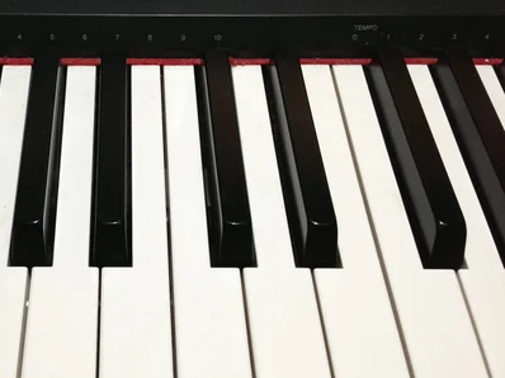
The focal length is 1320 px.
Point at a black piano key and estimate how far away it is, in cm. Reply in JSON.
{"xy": [416, 164], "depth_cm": 49.1}
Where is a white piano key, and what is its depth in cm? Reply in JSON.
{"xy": [278, 292], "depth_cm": 45.4}
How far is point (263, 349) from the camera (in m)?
0.440
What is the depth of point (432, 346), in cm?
44.2
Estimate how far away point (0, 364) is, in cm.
43.5
